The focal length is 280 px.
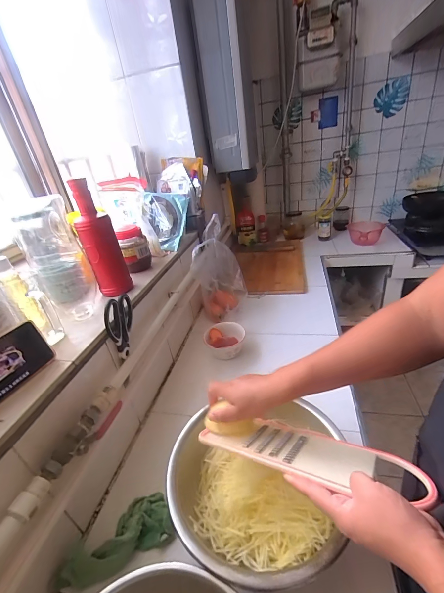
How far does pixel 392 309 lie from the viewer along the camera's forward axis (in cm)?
34.1

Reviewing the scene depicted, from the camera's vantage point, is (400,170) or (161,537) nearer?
(161,537)

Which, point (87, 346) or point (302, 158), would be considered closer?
point (87, 346)

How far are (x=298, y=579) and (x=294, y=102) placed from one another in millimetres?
1727

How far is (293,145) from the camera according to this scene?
1504 millimetres

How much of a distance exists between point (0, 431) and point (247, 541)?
1.153 ft

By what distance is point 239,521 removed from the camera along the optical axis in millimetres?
395

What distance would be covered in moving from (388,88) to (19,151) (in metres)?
1.64

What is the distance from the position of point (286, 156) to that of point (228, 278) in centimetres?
93.3

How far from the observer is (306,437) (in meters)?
0.40

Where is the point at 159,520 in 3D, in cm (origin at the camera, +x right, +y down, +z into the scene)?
(-9.7, 35.1, 43.7)

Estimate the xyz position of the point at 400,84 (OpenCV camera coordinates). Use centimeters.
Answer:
(83.6, -99.1, 130.5)

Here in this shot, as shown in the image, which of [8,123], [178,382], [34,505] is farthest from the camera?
[8,123]

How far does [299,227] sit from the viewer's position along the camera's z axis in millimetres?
1526

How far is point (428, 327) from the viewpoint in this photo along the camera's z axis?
307 mm

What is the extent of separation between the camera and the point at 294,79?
134.8 centimetres

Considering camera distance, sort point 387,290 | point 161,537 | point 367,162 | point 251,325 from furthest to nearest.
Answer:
point 367,162, point 387,290, point 251,325, point 161,537

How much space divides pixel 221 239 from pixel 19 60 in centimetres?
111.8

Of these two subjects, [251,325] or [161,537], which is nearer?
[161,537]

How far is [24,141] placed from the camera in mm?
1013

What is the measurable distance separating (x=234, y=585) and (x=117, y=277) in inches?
21.15

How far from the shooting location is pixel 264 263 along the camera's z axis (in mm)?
1273

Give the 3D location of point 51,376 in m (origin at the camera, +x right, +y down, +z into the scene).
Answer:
(-0.256, 0.119, 0.416)
